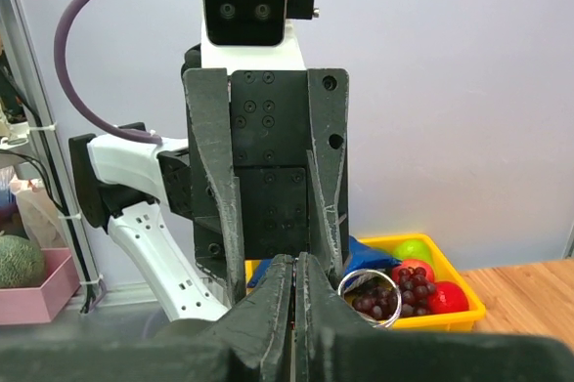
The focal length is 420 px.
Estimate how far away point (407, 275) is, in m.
0.700
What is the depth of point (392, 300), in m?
0.678
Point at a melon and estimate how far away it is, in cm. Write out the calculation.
Position in the image: (6, 267)
Endpoints: (5, 235), (7, 288)
Size in the image = √((7 - 5)² + (288 - 235)²) = 53 px
True size ≈ 9.6 cm
Depth = focal length × true size / size in the image = 420 × 9.6 / 53 = 76.1 cm
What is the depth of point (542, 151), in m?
0.813
